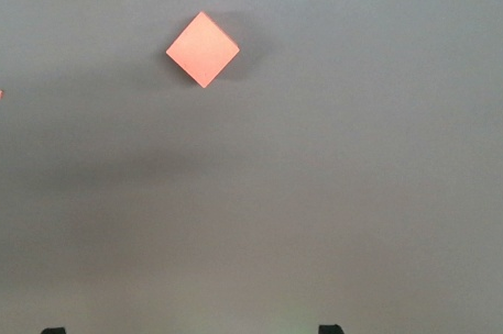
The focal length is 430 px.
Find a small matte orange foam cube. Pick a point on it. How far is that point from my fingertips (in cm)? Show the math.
Where the fingertips would meet: pixel (193, 332), depth ~ 16.4 cm
Small matte orange foam cube: pixel (203, 48), depth ~ 47.5 cm
Ahead = object depth - fingertip depth = 47.5 - 16.4 = 31.1 cm
Right of the fingertips ~ -1.0 cm
Down from the fingertips ~ -20.4 cm
Straight-line distance = sqrt(ahead**2 + right**2 + down**2) = sqrt(31.1**2 + (-1.0)**2 + (-20.4)**2) = 37.2 cm
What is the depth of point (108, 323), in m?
0.701
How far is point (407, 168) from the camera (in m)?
0.591
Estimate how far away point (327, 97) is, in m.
0.554
